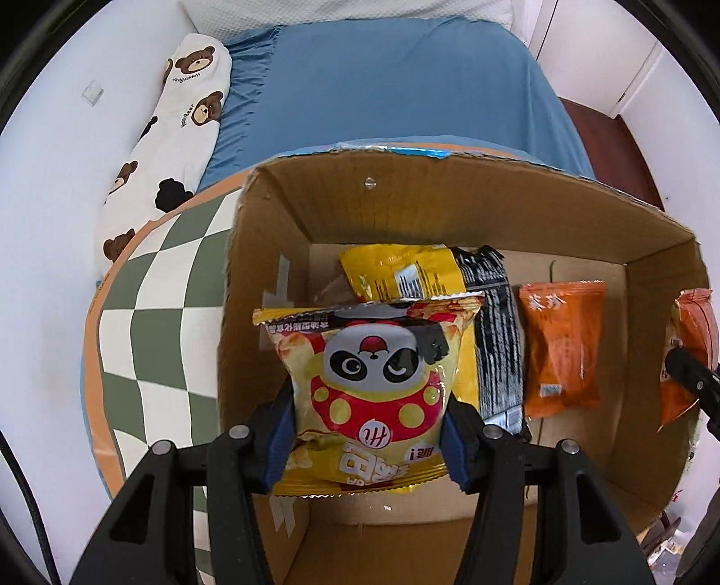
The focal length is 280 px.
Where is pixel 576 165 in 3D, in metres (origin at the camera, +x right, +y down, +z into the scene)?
(0.591, -0.380, 0.517)

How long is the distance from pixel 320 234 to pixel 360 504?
0.688 ft

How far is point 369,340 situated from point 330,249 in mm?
126

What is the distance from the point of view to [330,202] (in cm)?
13.7

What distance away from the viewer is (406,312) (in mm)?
90

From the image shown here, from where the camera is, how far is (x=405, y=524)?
17.6 centimetres

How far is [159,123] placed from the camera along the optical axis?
59.4 cm

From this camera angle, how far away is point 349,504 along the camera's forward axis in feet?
0.597

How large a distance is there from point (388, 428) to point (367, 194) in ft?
0.343

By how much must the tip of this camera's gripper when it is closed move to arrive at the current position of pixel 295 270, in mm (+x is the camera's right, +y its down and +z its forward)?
(-41, -56, 39)

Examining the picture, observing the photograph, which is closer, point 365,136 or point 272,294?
point 272,294

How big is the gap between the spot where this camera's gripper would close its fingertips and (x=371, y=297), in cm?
5.5

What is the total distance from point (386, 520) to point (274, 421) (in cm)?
18.0

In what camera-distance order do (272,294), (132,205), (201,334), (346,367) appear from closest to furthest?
(346,367) → (272,294) → (201,334) → (132,205)

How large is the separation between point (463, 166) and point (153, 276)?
0.283 meters

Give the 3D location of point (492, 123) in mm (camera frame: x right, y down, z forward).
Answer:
(356, -494, 575)

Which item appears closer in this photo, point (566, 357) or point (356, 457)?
point (356, 457)

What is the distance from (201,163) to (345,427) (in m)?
0.858

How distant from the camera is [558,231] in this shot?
5.85 inches

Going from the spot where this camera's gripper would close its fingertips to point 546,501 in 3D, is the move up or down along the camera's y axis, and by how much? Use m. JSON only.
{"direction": "down", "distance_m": 0.022}

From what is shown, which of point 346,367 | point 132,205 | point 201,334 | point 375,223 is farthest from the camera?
point 132,205

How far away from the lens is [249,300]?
11.4 cm

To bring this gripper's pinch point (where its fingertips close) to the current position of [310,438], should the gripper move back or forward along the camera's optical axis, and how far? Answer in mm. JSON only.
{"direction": "back", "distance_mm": 43}

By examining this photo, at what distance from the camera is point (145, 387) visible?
0.200m

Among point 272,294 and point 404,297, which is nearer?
point 272,294

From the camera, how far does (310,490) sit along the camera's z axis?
0.086 metres

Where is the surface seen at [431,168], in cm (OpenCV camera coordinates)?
(3.0, -5.9, 10.7)
